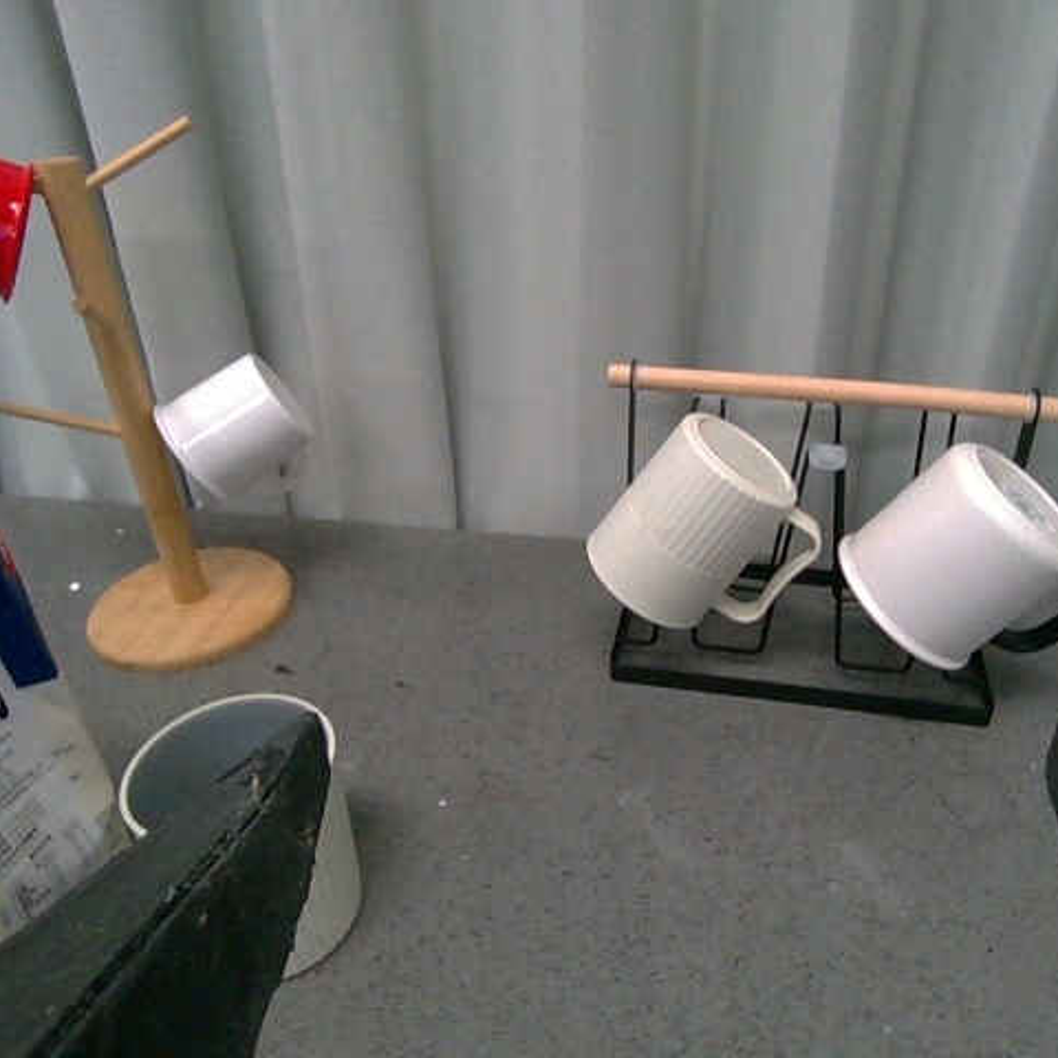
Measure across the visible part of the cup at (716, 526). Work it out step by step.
Real size ≈ 11.4 cm
Edge pixels: (640, 615), (775, 458)
Size in the image = sqrt((775 - 640)^2 + (615 - 458)^2) = 207 px
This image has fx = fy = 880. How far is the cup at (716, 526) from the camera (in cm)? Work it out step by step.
Depth = focal length * real size / size in the image = 880 * 11.4 / 207 = 48.5 cm
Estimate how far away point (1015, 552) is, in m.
0.417
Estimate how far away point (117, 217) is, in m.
0.573
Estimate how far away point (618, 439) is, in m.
0.621
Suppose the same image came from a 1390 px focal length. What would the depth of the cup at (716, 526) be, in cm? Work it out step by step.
Depth = focal length * real size / size in the image = 1390 * 11.4 / 207 = 76.6 cm
